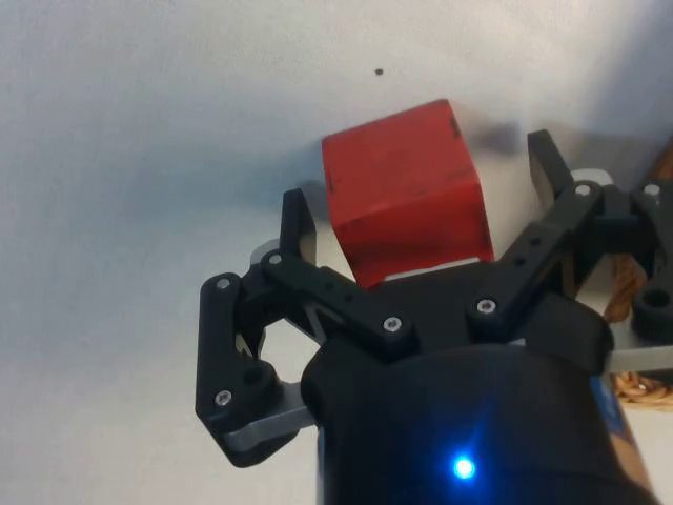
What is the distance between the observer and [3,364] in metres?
0.325

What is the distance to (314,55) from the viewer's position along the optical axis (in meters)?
0.221

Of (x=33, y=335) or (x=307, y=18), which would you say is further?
(x=33, y=335)

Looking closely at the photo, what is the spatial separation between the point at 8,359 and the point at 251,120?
0.614 feet

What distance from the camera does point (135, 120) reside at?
0.765 ft

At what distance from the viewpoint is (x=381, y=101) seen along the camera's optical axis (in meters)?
0.235

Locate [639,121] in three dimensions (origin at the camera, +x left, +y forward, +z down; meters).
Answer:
(-0.117, 0.250, -0.055)

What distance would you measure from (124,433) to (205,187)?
0.195m

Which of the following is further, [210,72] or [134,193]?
[134,193]

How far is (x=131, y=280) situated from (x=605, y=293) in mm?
225

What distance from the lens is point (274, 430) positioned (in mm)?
154

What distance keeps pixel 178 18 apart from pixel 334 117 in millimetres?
64

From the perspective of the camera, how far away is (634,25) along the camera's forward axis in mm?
222

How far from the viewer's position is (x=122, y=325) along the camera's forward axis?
0.312 meters

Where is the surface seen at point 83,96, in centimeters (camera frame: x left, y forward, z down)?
(8.9, 22.5, -5.9)

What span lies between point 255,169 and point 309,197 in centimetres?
2.6

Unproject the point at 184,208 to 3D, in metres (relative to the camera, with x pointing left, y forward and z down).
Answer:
(0.063, 0.263, -0.023)

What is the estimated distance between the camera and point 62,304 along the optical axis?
298 mm

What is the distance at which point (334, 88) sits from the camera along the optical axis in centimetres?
23.0

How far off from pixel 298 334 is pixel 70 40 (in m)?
0.172

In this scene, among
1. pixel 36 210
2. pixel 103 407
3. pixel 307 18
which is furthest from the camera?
pixel 103 407

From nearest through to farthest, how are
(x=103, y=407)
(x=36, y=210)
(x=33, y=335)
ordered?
(x=36, y=210) → (x=33, y=335) → (x=103, y=407)
